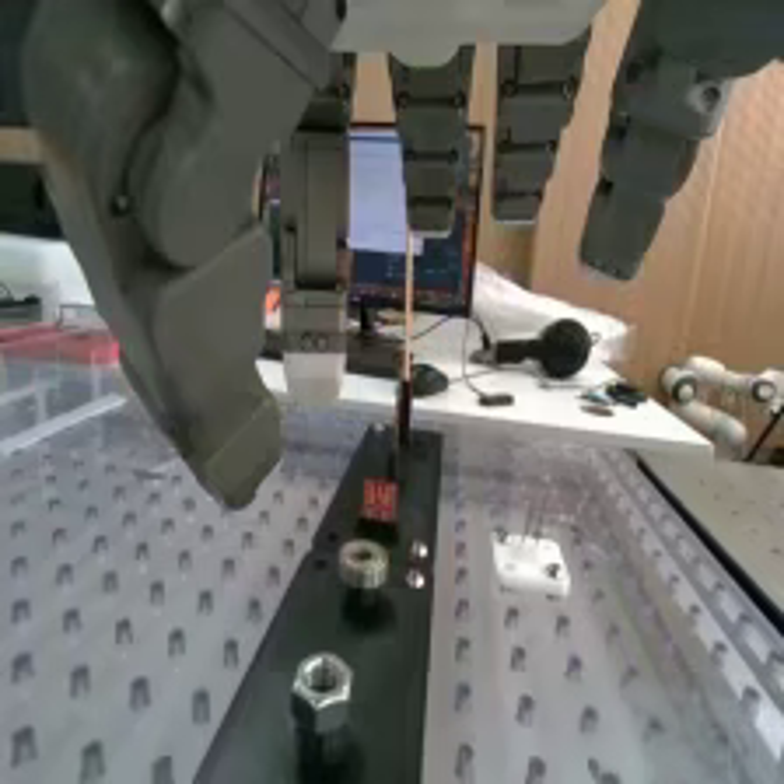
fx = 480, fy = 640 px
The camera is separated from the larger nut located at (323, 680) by 16.0 cm.
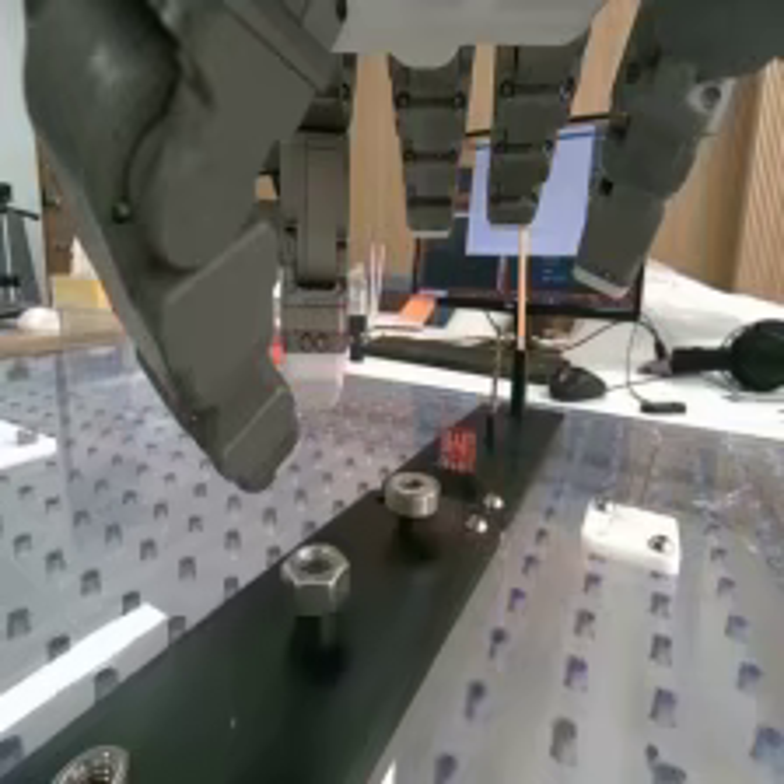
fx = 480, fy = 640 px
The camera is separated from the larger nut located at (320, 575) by 14.2 cm.
